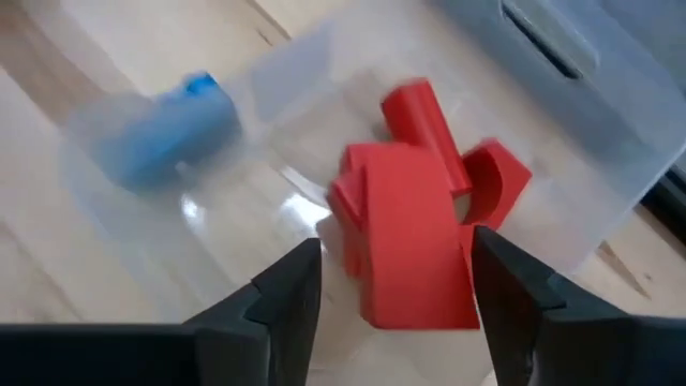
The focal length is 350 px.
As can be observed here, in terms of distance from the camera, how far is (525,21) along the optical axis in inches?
6.70

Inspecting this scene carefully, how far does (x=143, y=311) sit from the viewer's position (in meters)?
0.166

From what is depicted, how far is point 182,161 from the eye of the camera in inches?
6.43

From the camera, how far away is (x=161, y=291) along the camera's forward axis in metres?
0.169

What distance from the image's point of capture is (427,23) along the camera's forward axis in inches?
9.13

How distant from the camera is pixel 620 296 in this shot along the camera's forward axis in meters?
0.203

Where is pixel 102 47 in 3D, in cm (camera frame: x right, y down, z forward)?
(-14.0, -8.4, 19.6)

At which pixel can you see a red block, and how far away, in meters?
[413, 232], 0.116 meters

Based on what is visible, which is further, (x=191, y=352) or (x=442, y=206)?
(x=442, y=206)

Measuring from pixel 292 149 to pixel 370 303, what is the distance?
4.42 inches

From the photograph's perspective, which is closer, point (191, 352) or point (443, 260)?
point (191, 352)

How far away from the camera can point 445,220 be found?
0.118m

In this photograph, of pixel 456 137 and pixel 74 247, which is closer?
pixel 74 247

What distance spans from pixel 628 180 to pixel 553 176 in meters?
0.051

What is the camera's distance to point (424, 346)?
180 mm

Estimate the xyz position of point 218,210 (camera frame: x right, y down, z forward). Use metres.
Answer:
(-0.068, 0.008, 0.182)

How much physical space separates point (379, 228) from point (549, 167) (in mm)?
153

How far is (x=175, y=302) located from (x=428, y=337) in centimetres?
12.9
